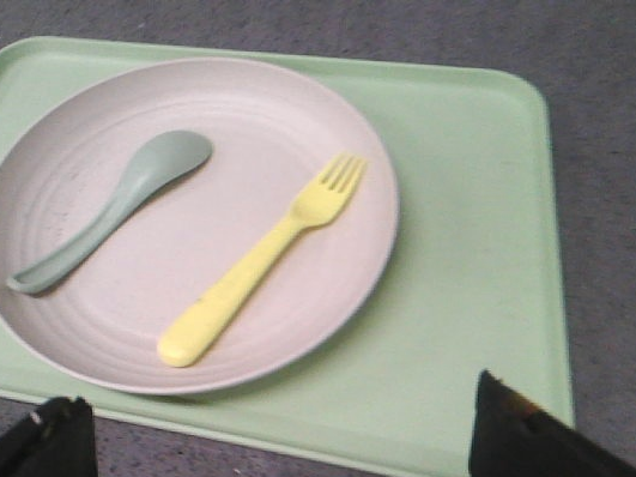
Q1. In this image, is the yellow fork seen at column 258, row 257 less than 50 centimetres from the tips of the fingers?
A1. Yes.

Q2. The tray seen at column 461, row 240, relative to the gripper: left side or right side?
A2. Right.

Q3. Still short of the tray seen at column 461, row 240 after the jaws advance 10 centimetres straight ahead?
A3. Yes.

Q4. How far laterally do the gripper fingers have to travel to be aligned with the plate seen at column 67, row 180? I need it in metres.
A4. Left: 0.126 metres.

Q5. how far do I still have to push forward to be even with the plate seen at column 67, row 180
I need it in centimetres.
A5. 25.9 centimetres.

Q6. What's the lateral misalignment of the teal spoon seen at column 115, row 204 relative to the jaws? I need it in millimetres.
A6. Left: 93 millimetres.

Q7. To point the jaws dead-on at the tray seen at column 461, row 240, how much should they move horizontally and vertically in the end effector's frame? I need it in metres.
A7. Right: 0.103 metres / down: 0.026 metres.

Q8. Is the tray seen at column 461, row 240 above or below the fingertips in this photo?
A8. Above.

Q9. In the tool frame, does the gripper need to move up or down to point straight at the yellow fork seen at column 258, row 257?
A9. Down.

